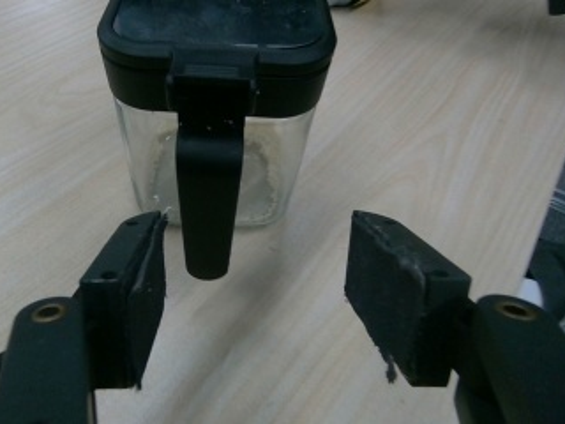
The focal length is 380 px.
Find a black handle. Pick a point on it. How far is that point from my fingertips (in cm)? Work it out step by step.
Where the fingertips would meet: pixel (260, 237), depth: about 11.4 cm
Black handle: pixel (209, 204), depth: about 9.6 cm
Forward = object depth - fingertip depth = 9.6 - 11.4 = -1.8 cm
Right of the fingertips: about -1.4 cm
Down from the fingertips: about -1.0 cm
Distance = sqrt(forward^2 + right^2 + down^2) = sqrt((-1.8)^2 + (-1.4)^2 + (-1.0)^2) = 2.5 cm
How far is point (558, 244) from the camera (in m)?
0.290
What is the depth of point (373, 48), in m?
0.285
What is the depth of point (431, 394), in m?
0.139
